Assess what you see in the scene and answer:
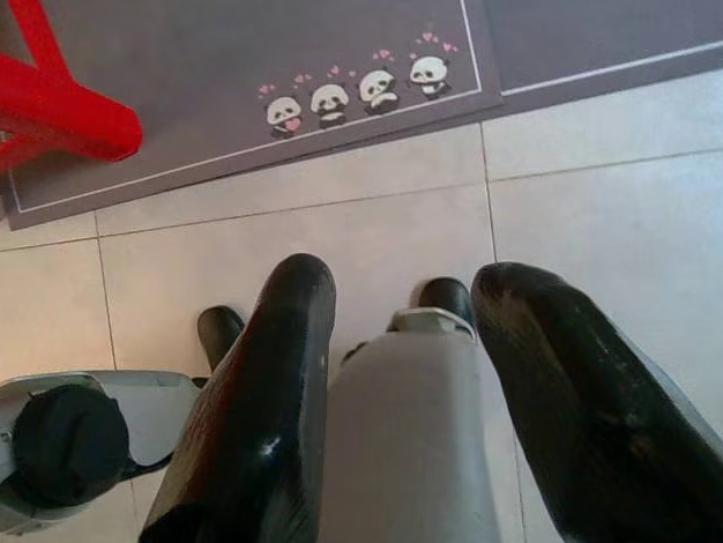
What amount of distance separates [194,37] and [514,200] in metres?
0.49

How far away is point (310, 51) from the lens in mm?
614

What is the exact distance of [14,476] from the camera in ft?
0.95

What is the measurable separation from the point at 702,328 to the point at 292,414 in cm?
63.8

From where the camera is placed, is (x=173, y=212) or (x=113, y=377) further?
(x=173, y=212)

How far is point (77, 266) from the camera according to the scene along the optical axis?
28.35 inches

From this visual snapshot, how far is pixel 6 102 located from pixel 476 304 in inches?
23.49

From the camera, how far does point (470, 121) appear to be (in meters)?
0.58

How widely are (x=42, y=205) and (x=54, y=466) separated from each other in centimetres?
56.5

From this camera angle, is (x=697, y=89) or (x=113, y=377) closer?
(x=113, y=377)

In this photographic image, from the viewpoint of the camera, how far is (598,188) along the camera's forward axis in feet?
1.83

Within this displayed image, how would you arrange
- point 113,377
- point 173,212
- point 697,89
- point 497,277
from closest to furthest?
point 497,277 < point 113,377 < point 697,89 < point 173,212

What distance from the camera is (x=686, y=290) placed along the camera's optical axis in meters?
0.55

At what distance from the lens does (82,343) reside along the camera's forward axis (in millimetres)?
726

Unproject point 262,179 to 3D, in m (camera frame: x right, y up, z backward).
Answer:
(-0.137, 0.127, -0.646)

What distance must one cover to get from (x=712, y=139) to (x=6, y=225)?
0.99 meters

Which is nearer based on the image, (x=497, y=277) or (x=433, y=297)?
(x=497, y=277)

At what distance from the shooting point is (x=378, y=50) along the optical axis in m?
0.59

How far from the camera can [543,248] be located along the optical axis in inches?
22.68

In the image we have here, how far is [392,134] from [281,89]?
16.5cm

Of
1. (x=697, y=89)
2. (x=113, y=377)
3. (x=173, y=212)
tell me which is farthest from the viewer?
(x=173, y=212)

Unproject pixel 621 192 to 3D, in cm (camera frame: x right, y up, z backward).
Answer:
(31.2, 9.5, -55.3)

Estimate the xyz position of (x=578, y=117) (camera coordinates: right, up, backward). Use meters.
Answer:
(0.261, 0.186, -0.557)
